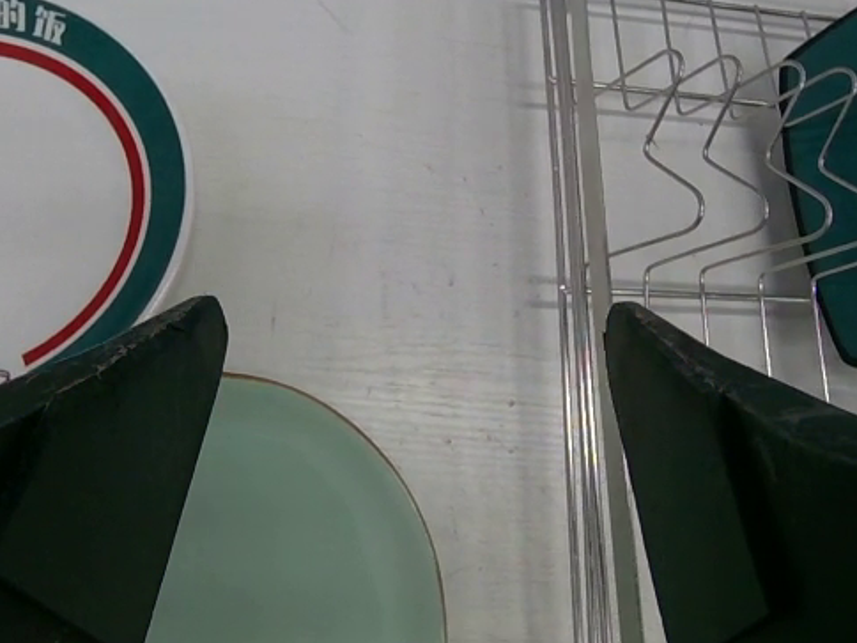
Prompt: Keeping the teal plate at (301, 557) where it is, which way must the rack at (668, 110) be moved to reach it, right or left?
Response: Left.

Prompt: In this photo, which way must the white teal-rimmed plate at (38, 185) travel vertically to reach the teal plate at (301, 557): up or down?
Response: Down.

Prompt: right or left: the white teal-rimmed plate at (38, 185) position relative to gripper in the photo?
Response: Left.

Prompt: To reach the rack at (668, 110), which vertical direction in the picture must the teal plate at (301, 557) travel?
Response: Up.

